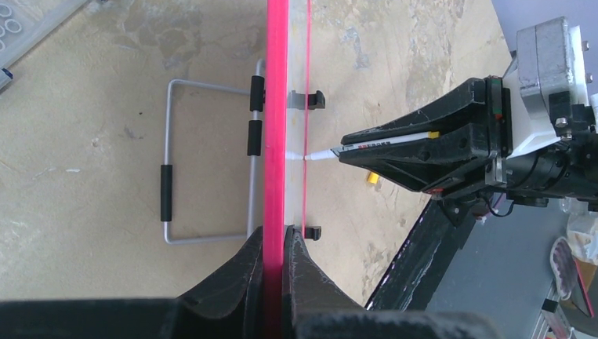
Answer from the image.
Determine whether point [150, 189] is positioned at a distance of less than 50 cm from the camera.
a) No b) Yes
b) Yes
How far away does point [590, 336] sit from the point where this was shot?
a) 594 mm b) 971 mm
b) 971 mm
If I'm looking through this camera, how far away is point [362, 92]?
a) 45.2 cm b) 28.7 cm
a) 45.2 cm
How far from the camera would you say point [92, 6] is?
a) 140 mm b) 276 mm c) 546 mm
b) 276 mm
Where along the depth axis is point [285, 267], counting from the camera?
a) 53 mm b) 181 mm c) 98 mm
c) 98 mm
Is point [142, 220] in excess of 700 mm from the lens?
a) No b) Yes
a) No
